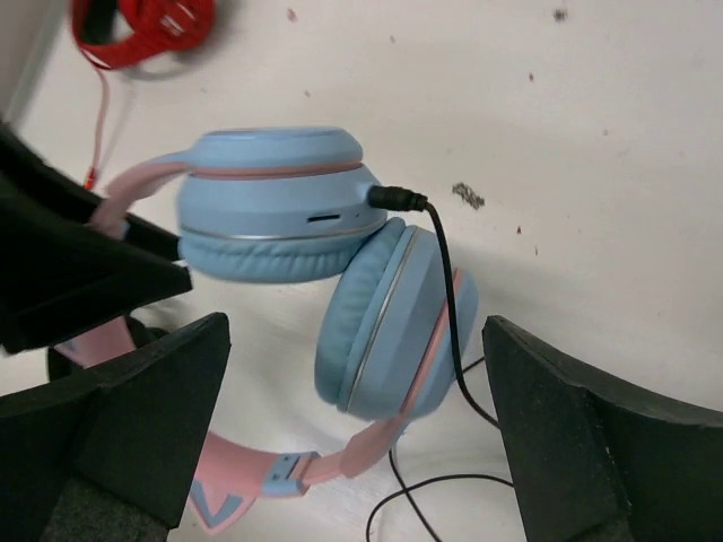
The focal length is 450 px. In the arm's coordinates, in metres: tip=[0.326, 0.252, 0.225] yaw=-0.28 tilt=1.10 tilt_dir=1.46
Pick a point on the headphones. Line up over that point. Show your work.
Headphones: at (166, 25)
Where the gripper would land: (367, 327)
Offset right in the image ≈ -0.251 m
Offset up in the image ≈ 0.297 m
Image right, in the arm's axes = (cos(yaw), sin(yaw)) = (cos(-0.28), sin(-0.28)) = (0.961, -0.276)
Image up, in the arm's axes = (-sin(yaw), cos(yaw)) = (0.276, 0.961)
Move = offset right · image right + offset up · image up = -0.251 · (0.961, -0.276) + 0.297 · (0.276, 0.961) = (-0.159, 0.355) m
New position = tip + move = (0.326, 0.252) + (-0.159, 0.355) = (0.167, 0.607) m
Length of the move = √((-0.159)² + 0.355²) = 0.389 m
Lined up before the move (within 0.02 m)? 0.389 ≥ 0.02, so no
